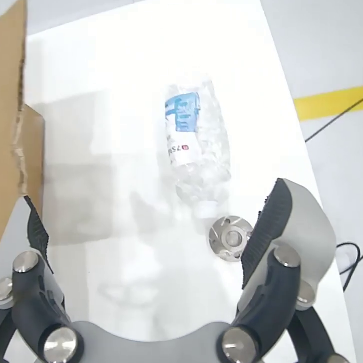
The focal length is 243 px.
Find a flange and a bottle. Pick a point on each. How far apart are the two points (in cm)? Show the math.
Flange: at (230, 240), depth ~ 30.2 cm
Bottle: at (195, 142), depth ~ 29.1 cm
Offset across the image ~ 12.8 cm
Depth offset = 30.2 - 29.1 = 1.1 cm
Distance = sqrt(offset across the image**2 + depth offset**2) = sqrt(12.8**2 + 1.1**2) = 12.8 cm
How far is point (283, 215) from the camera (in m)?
0.089
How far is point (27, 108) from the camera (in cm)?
34.8
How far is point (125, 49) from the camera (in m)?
0.385
